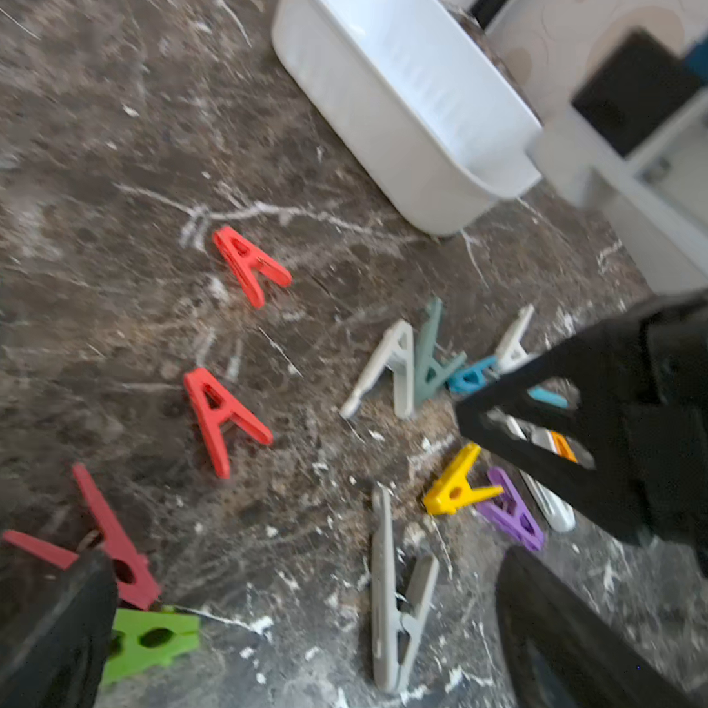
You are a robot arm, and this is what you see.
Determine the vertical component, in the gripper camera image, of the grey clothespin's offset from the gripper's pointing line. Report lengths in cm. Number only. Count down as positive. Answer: 10.8
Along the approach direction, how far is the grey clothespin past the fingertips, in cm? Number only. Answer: 5.7
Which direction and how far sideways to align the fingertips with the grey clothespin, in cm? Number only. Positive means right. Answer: 3.8
